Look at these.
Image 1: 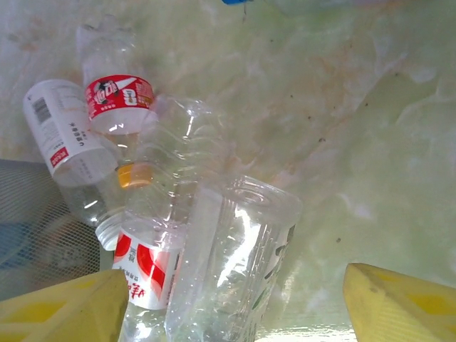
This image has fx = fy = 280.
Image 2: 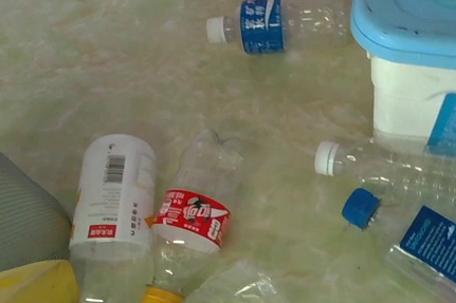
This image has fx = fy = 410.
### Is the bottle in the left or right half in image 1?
left

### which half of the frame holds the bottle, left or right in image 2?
right

